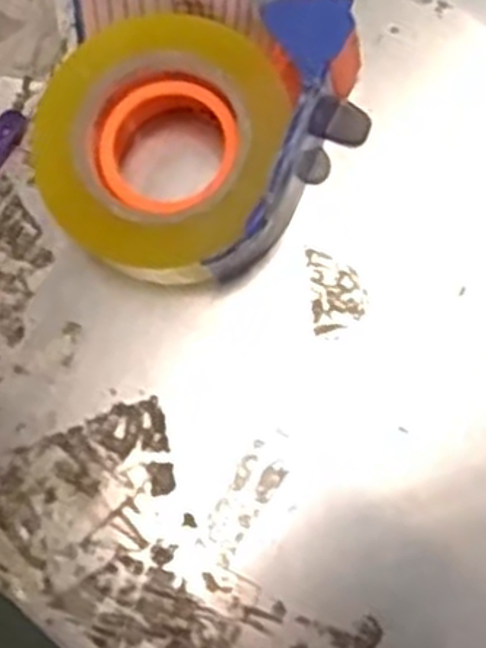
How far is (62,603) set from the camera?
20.11 inches

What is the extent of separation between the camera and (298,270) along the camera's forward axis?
20.83 inches

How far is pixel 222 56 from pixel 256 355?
15.4cm

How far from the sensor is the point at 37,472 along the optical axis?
1.712ft

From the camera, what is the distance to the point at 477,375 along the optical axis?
1.688ft

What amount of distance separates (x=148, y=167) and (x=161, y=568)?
205 mm

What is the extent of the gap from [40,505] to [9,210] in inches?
6.04

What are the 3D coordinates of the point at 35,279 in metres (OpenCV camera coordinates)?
(-0.109, -0.024, 0.537)

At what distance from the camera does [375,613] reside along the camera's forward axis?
50.3cm

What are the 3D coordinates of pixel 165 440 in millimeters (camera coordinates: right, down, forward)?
(-38, 56, 520)

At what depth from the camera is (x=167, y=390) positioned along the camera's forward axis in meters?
0.52

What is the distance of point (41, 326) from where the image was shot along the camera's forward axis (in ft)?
1.75

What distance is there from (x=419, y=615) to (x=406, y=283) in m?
0.16

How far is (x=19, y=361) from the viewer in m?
0.53

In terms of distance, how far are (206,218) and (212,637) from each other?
19.8 centimetres

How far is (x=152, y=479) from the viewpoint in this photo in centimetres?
51.7

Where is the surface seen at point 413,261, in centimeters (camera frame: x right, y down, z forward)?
(9.0, -3.3, 52.8)

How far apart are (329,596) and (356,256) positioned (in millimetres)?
167
